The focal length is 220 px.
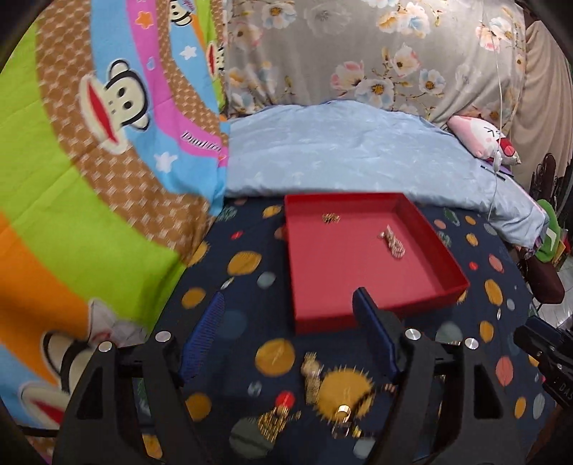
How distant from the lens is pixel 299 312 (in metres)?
0.26

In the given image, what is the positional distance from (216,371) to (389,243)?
1.057 feet

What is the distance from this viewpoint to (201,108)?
56.4 cm

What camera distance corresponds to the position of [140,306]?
0.737 ft

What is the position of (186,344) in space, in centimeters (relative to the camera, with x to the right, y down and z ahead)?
(-3.7, 4.1, 6.7)

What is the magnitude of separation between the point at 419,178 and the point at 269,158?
0.39 metres

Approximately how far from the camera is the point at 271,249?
0.35 meters

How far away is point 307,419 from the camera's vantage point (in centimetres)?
16.4

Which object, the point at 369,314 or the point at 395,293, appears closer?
the point at 369,314

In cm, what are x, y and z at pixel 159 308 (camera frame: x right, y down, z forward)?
(-18.1, 10.8, 26.1)

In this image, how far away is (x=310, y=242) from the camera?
36.4cm

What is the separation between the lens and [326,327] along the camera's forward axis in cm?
22.9

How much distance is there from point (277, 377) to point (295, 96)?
3.885ft

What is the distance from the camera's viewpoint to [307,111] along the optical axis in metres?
0.95

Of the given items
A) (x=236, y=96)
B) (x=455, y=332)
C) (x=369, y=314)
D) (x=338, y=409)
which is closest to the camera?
(x=369, y=314)

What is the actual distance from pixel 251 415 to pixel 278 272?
0.662ft

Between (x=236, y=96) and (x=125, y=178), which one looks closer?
(x=125, y=178)

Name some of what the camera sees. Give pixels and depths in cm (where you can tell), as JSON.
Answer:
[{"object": "red tray", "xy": [322, 320], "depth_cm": 21.5}, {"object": "monkey-print blanket", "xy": [90, 179]}, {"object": "pink plush", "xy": [484, 140]}, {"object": "light blue quilt", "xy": [340, 150], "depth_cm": 59.2}]
